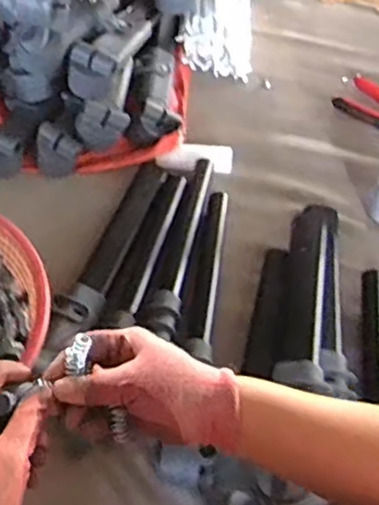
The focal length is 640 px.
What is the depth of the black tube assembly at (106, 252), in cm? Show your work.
Edge pixels: (145, 163), (59, 342)
Real size ~ 26.6 cm
Size in pixels = sqrt((145 - 59)**2 + (342 - 163)**2) = 199 px
Distance = focal length * real size / size in pixels = 640 * 26.6 / 199 = 85.5 cm
